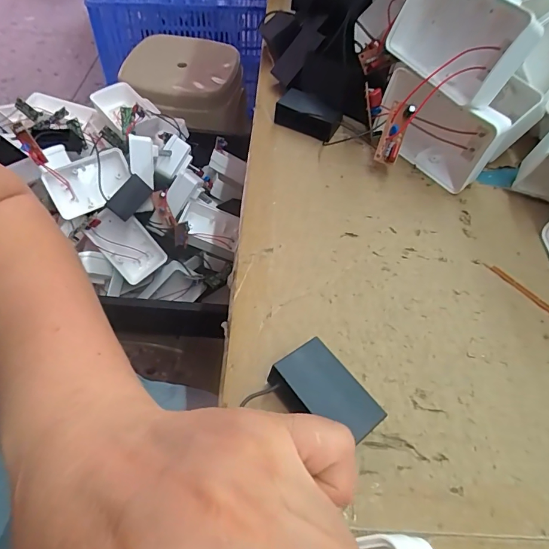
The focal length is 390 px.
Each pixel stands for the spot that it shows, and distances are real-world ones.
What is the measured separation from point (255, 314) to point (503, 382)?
0.135 metres

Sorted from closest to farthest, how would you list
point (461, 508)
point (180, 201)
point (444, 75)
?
point (461, 508) < point (444, 75) < point (180, 201)

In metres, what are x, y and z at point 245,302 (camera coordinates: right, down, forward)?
(-0.016, 0.016, 0.219)

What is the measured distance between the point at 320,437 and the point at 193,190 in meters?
0.418

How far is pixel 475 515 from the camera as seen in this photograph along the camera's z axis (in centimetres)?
16.9

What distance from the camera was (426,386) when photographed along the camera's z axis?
20.0 cm

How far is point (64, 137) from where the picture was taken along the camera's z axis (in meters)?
0.477

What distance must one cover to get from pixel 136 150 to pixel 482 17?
361 millimetres

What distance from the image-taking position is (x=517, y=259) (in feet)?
0.838

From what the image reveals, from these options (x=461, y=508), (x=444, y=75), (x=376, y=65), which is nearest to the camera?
(x=461, y=508)

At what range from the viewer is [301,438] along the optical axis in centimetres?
12.6

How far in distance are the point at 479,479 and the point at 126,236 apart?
0.429m

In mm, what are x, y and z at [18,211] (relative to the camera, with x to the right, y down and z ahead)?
(-147, -36, 226)

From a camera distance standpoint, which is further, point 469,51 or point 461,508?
point 469,51

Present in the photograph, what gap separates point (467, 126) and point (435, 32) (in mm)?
67

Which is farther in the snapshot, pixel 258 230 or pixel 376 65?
pixel 376 65

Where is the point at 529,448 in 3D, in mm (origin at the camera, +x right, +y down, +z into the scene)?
(121, 83, 186)

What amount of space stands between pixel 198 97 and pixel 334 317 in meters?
0.870

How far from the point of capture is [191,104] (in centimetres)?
94.3

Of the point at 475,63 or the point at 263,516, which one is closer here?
the point at 263,516

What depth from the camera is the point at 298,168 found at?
29.3 centimetres

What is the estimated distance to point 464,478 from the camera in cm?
17.7

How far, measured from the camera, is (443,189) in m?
0.289
